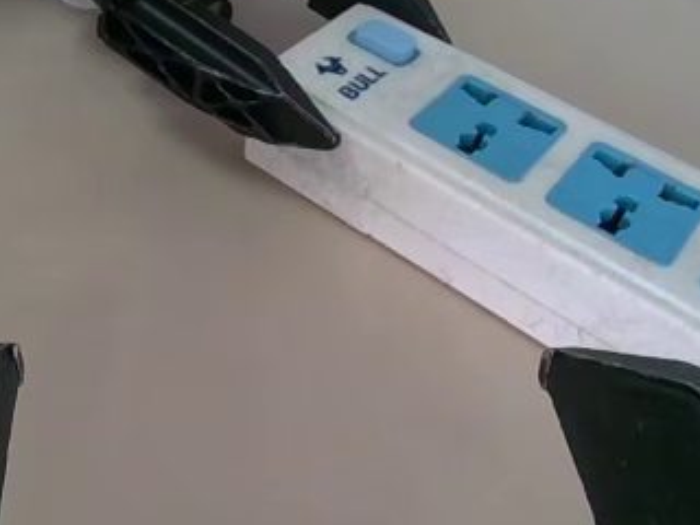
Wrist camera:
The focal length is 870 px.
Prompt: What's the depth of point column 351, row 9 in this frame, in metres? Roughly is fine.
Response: Maybe 0.28 m.

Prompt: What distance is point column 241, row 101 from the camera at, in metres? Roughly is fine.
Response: Approximately 0.24 m.

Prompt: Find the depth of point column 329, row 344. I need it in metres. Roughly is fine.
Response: It's 0.23 m away.

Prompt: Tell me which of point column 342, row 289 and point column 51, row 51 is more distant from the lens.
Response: Point column 51, row 51, it's more distant.

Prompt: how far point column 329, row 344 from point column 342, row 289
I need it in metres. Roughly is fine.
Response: That's roughly 0.02 m.

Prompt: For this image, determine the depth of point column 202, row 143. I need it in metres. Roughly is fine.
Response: 0.27 m from the camera.

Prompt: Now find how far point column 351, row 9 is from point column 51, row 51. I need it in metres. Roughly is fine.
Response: The distance is about 0.10 m.

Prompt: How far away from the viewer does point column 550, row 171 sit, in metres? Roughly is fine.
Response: Point column 550, row 171 sits about 0.24 m away.

